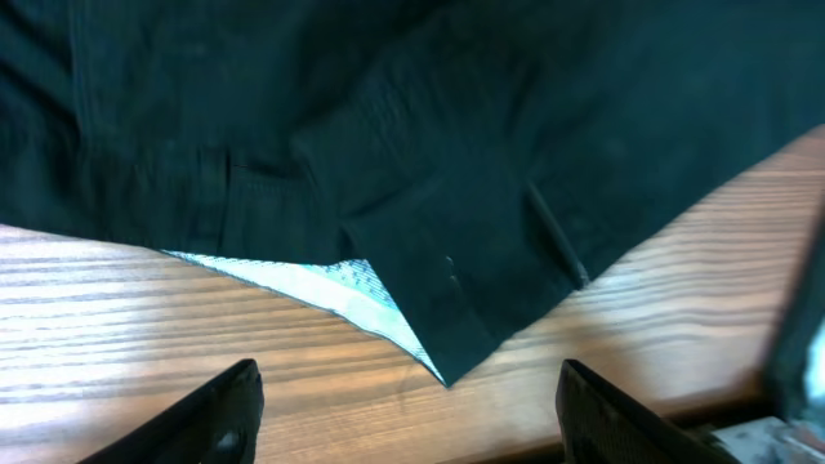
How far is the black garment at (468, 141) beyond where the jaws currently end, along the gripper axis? 16.2cm
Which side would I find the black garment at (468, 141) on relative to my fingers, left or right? right
